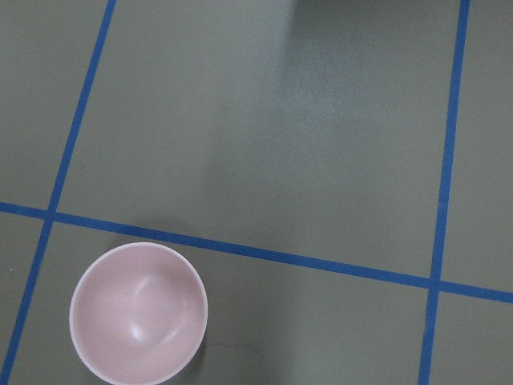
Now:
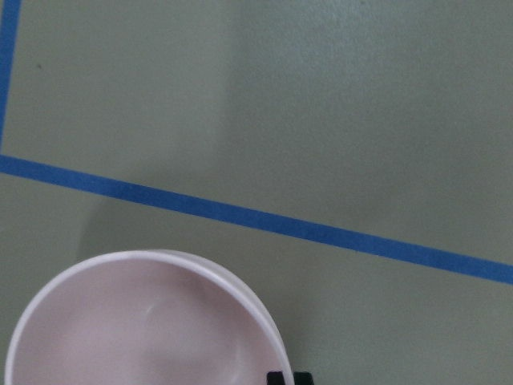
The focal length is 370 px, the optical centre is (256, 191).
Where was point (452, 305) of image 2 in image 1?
[267, 269]
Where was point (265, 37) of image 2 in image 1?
[169, 135]
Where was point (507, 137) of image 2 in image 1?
[288, 180]
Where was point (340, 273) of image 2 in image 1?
[208, 254]
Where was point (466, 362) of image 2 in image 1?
[277, 301]
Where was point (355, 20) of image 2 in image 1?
[212, 127]
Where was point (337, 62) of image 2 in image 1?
[204, 146]
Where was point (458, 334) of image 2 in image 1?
[272, 285]
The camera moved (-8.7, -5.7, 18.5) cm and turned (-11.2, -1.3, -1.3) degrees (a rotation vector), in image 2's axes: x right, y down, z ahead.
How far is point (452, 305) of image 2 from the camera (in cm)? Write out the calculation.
Same point in image 1: (267, 269)
Lens distortion: small
Without the rotation = (267, 269) rotated by (11.2, 1.3, 1.3) degrees = (274, 196)
Disparity in x = 274 − 452 = -178 px
Pixels from centre = 274 − 256 = 18 px
Depth = (focal length × move right − pixels from centre × move ahead) / disparity = (370 × (-8.7) − 18 × 18.5) / (-178) = (-3219 − 333) / (-178) = -3552 / (-178) = 20.0 cm
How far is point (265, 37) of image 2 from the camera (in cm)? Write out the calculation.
Same point in image 1: (169, 135)
Lens distortion: small
Without the rotation = (169, 135) rotated by (11.2, 1.3, 1.3) degrees = (176, 56)
Disparity in x = 176 − 265 = -89 px
Pixels from centre = 176 − 256 = -80 px
Depth = (focal length × move right − pixels from centre × move ahead) / disparity = (370 × (-8.7) − (-80) × 18.5) / (-89) = (-3219 − (-1480)) / (-89) = -1739 / (-89) = 19.5 cm
